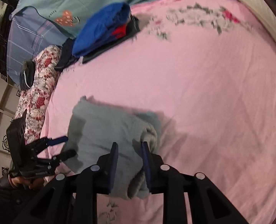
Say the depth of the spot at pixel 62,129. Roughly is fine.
Estimated at 0.35 metres.
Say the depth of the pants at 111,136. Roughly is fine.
Estimated at 0.18 metres.
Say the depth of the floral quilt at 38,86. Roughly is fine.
Estimated at 0.52 metres.
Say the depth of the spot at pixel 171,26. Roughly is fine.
Estimated at 0.26 metres.
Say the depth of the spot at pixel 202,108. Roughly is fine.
Estimated at 0.16 metres.
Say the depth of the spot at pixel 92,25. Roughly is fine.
Estimated at 0.29 metres.
